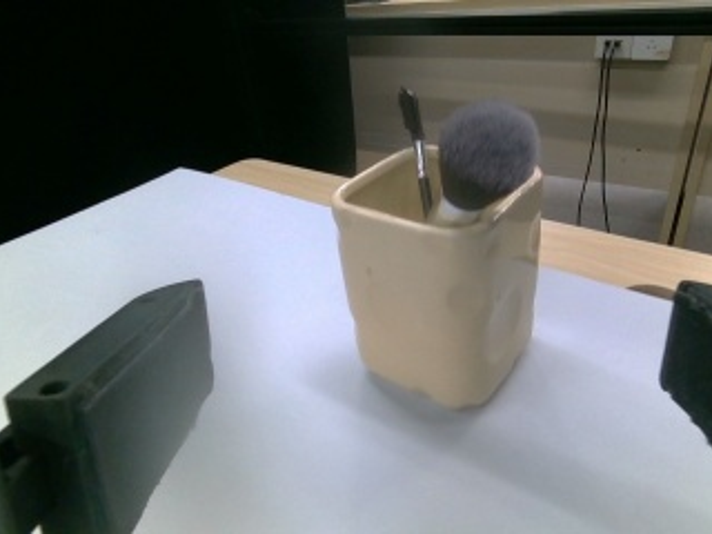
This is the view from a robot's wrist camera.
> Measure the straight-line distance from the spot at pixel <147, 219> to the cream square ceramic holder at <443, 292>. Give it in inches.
15.6 inches
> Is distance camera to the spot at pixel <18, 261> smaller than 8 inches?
No
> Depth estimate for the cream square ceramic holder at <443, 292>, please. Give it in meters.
0.198 meters
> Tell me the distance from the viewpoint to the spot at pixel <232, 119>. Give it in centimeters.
130.9 centimeters
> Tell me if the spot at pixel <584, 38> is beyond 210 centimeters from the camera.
No
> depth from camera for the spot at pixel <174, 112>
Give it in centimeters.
117.9 centimeters
